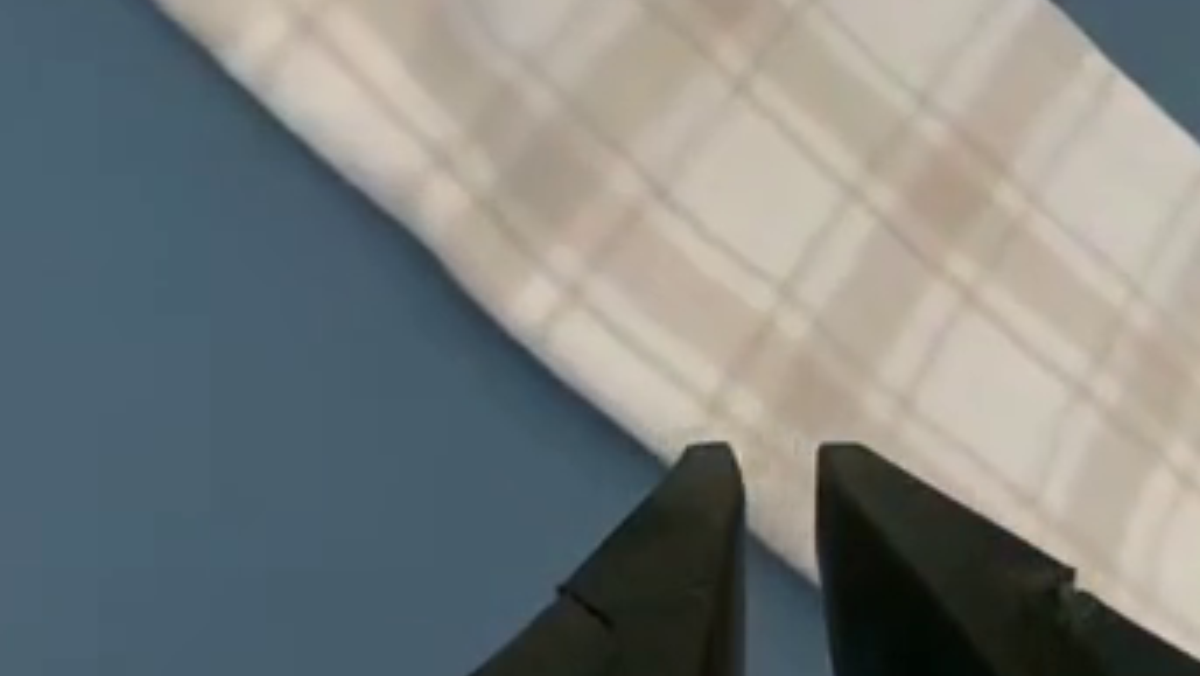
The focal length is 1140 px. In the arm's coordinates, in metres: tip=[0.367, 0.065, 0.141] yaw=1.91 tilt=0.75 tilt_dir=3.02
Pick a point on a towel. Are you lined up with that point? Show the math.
Towel: pixel (694, 89)
Going straight down, the gripper lands at: (448, 600)
Offset right in the picture ≈ 0.053 m
Offset up in the picture ≈ 0.127 m
Picture right, in the arm's axes = (cos(yaw), sin(yaw)) = (cos(1.91), sin(1.91)) = (-0.333, 0.943)
Picture up, in the arm's axes = (-sin(yaw), cos(yaw)) = (-0.943, -0.333)
Move = offset right × picture right + offset up × picture up = 0.053 × (-0.333, 0.943) + 0.127 × (-0.943, -0.333) = (-0.137, 0.008) m
New position = tip + move = (0.367, 0.065) + (-0.137, 0.008) = (0.230, 0.073) m
Distance to move = √((-0.137)² + 0.008²) = 0.137 m
Lined up (within 0.02 m)? 0.137 ≥ 0.02, so no
